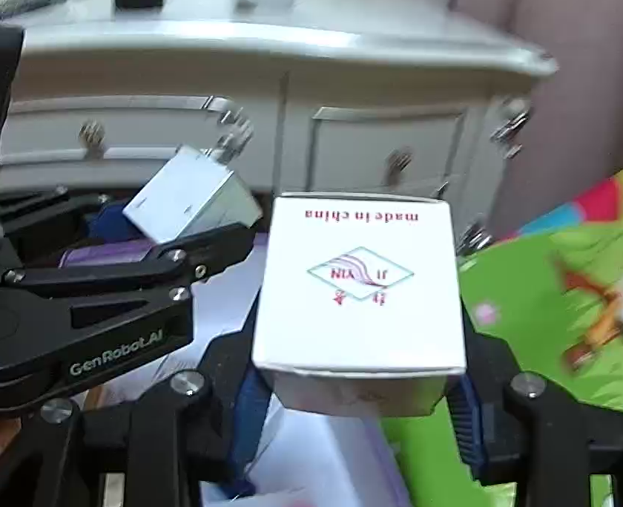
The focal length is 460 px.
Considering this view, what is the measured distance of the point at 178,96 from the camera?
0.470 m

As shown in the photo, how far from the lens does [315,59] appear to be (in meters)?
0.449

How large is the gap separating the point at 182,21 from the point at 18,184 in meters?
0.296

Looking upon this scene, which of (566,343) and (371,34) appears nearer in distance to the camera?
(566,343)

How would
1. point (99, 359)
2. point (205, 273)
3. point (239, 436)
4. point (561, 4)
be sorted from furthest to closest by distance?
point (561, 4) > point (205, 273) > point (99, 359) > point (239, 436)

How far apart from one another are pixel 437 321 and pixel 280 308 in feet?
0.098

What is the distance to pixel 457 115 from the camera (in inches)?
21.66

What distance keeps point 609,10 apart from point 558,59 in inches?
4.93

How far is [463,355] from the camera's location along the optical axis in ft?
0.263

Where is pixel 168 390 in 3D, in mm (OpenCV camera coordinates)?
(-27, 26, 79)

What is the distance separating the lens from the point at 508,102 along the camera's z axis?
547 mm

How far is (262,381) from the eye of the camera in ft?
0.301

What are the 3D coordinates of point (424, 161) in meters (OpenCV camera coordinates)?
(0.149, -0.120, 0.579)

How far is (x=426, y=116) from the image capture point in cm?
53.5

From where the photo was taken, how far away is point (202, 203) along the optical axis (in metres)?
0.186

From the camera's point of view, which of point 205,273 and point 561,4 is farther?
point 561,4

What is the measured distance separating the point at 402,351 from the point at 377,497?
0.916 feet

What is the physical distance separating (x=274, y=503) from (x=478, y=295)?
0.776 ft

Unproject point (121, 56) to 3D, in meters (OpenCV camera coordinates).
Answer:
(-0.204, -0.195, 0.415)

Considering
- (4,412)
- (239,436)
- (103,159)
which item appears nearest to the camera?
(239,436)

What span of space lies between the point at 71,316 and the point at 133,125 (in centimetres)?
41.6

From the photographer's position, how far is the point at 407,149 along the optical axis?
55.4 centimetres

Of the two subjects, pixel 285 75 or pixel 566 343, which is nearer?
pixel 566 343
